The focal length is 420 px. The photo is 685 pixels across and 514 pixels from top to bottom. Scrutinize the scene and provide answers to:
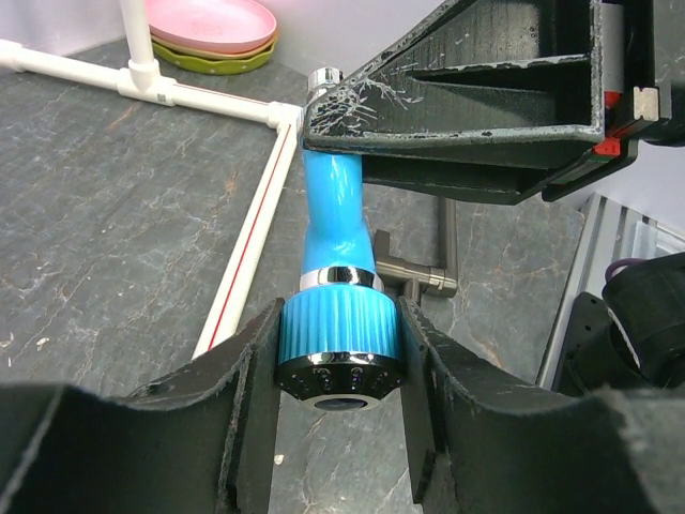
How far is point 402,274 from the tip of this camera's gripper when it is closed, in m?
0.25

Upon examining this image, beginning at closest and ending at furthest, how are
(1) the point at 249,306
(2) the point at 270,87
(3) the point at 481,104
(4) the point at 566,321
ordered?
(3) the point at 481,104 < (1) the point at 249,306 < (4) the point at 566,321 < (2) the point at 270,87

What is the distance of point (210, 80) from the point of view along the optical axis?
0.59 meters

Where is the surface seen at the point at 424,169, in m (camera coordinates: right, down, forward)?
(0.027, -0.032, 0.151)

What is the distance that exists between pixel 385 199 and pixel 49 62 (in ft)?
1.46

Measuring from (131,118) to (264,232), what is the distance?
0.26 metres

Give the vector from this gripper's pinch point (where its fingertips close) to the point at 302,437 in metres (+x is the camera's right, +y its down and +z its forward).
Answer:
(-0.032, 0.113, 0.160)

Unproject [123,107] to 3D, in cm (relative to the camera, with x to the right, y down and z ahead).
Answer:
(-27.9, -18.8, 51.6)

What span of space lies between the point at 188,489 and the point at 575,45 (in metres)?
0.14

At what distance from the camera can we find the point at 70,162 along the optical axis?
0.44m

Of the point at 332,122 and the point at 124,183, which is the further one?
the point at 124,183

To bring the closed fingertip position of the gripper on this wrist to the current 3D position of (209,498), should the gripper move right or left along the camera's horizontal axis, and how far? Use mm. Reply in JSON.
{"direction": "left", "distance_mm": 22}

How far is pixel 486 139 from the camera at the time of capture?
0.12 metres

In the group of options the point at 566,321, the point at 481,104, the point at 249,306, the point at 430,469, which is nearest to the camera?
the point at 430,469

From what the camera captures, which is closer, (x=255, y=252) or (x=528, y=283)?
(x=255, y=252)

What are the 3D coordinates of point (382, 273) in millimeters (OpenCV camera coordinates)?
(32, 14, 396)

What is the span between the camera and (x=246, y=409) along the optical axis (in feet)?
0.29

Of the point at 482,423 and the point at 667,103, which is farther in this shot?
the point at 667,103

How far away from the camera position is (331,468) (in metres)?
0.30

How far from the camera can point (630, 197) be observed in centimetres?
56.6

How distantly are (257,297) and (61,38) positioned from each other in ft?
1.68

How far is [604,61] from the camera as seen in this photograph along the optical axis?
11.1 centimetres

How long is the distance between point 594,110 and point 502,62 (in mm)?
29

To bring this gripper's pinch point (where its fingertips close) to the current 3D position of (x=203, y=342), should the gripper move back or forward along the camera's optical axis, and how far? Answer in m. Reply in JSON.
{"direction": "forward", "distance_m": 0.169}

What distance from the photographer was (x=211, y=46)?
56.1cm

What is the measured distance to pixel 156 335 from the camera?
1.109 ft

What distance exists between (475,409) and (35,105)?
0.61 meters
